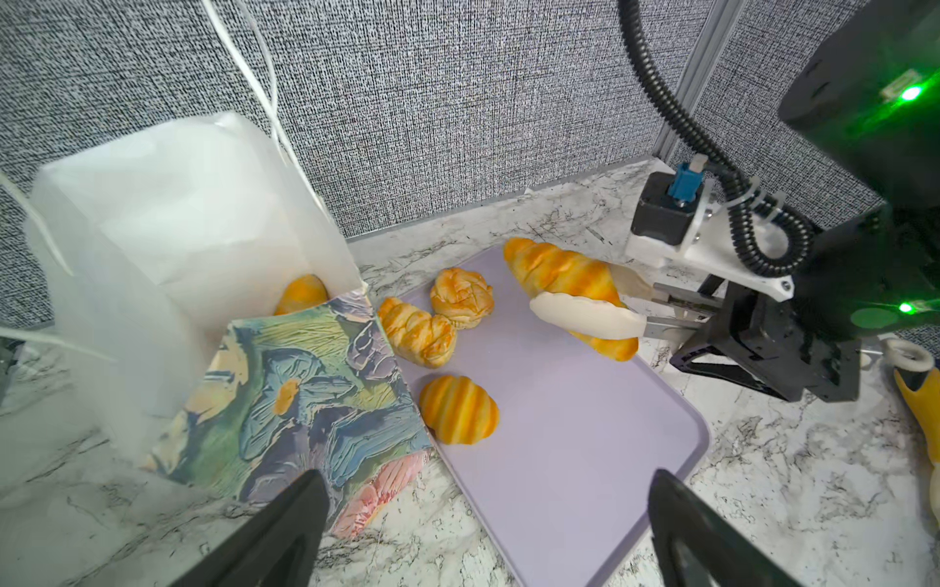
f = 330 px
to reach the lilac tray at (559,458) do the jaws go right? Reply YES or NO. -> YES.
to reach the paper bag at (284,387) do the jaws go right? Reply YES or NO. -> NO.
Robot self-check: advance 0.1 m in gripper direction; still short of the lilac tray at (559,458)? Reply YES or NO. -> YES.
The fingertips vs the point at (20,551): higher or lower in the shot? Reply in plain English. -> In the shot, the fingertips appear higher than the point at (20,551).
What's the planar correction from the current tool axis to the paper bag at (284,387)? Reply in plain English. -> The in-plane displacement from the gripper axis to the paper bag at (284,387) amounts to 0.101 m to the left and 0.025 m down.
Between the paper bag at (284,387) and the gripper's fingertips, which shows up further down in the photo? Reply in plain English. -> In the photo, the gripper's fingertips appear further down.
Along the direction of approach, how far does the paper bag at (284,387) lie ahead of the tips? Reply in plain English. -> 0.072 m from the fingertips.
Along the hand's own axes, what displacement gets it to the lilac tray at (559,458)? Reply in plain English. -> It's 0.086 m to the right, 0.217 m down and 0.187 m forward.
